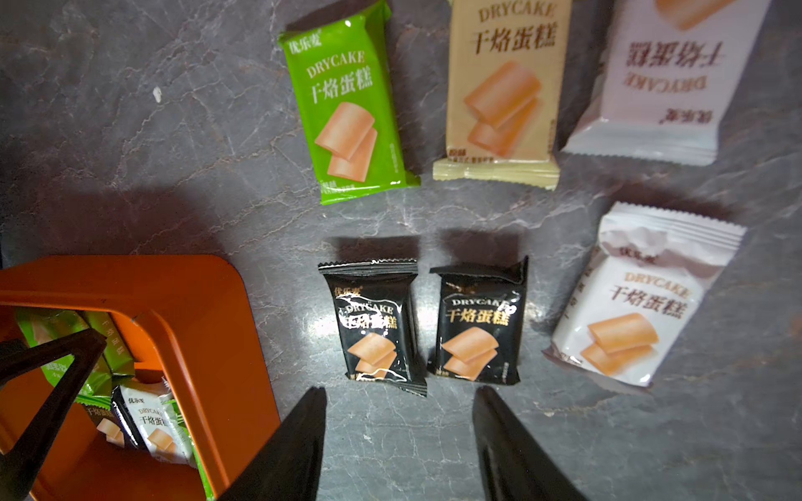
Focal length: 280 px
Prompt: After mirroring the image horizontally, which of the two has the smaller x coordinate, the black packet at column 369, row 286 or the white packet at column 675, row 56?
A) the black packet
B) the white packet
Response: B) the white packet

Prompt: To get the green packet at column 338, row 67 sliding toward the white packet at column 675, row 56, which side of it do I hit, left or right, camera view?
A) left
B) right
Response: A) left

